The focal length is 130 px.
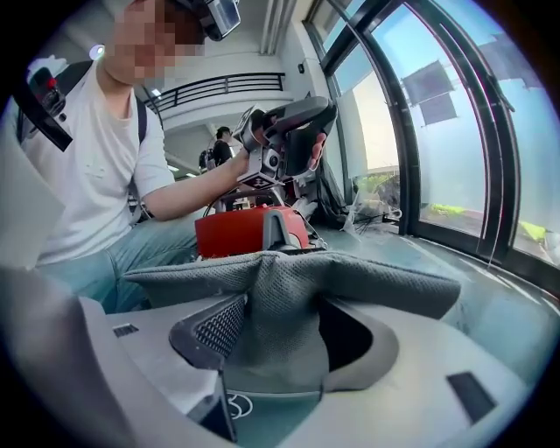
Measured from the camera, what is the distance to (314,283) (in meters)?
0.090

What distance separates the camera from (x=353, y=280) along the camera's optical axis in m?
0.079

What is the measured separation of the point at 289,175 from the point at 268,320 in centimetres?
20.7

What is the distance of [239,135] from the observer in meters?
0.205

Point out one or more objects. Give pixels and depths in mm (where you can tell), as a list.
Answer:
- vacuum (241, 231)
- bag (289, 281): 87 mm

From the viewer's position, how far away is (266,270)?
0.090 metres

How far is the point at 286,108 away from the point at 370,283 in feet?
0.757

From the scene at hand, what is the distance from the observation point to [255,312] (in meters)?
0.087

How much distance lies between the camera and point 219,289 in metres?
0.089

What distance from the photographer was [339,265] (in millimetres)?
83

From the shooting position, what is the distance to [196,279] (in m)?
0.087

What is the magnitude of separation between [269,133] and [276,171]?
63mm

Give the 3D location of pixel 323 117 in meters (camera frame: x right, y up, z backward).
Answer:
(0.060, 0.151, -0.150)

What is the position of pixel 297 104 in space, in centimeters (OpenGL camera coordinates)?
(2.4, 17.2, -14.9)

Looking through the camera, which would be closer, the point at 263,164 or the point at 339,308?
the point at 339,308

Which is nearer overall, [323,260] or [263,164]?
[323,260]

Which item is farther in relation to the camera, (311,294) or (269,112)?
(269,112)

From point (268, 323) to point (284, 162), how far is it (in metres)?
0.225
